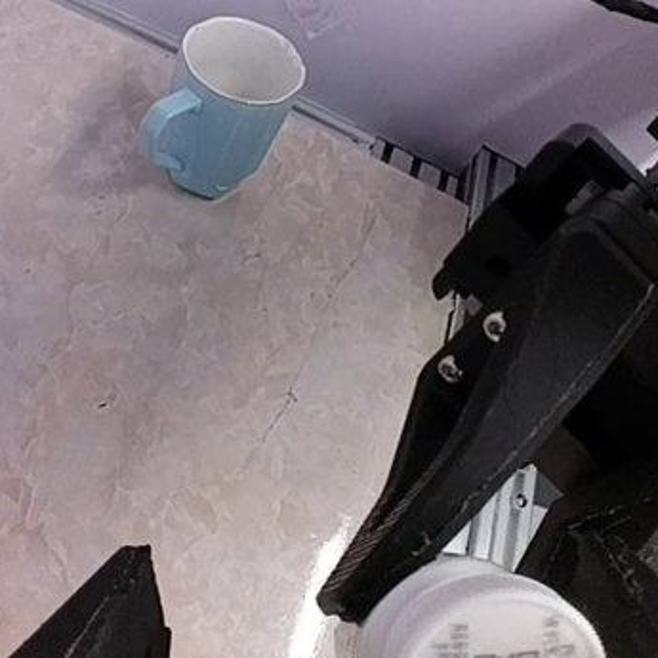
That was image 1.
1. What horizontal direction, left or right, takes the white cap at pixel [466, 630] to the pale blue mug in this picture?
left
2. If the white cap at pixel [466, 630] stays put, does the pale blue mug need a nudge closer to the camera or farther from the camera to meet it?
closer
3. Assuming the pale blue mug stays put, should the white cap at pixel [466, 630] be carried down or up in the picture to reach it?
up
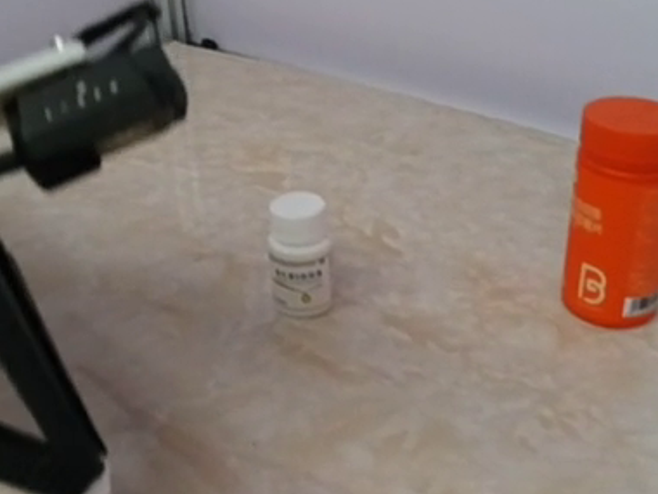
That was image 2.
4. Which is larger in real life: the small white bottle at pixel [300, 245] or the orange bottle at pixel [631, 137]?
orange bottle
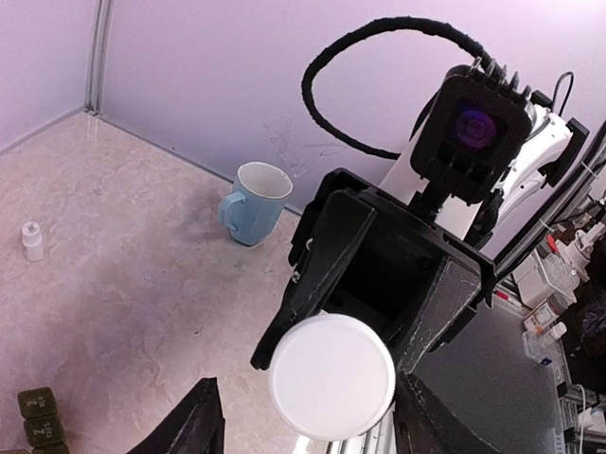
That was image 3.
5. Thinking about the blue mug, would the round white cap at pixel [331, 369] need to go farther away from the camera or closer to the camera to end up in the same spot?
farther
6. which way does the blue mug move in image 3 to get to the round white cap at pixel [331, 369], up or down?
down
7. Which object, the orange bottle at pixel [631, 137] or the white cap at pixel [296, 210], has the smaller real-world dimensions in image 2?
white cap
